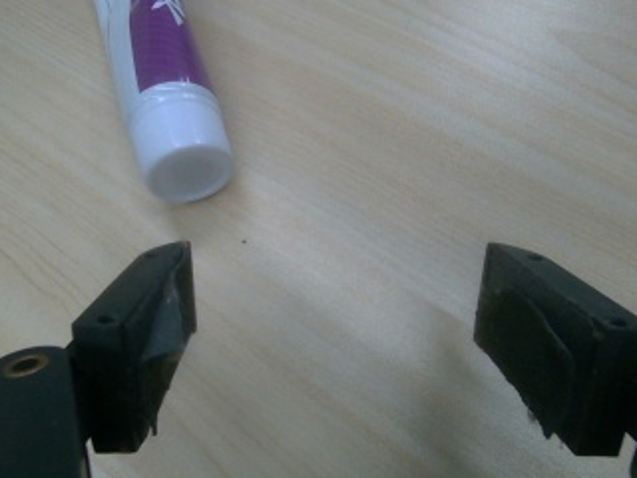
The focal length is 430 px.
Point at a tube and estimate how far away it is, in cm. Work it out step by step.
Location: (166, 96)
Edges: (120, 107), (208, 83)
Span in pixels = sqrt((208 - 120)^2 + (107 - 83)^2) = 91 px
Physical span: about 2.7 cm
Depth = focal length * physical span / span in pixels = 430 * 2.7 / 91 = 12.8 cm
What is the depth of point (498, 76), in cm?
15.5
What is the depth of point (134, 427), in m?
0.07
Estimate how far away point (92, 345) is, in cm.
6.2
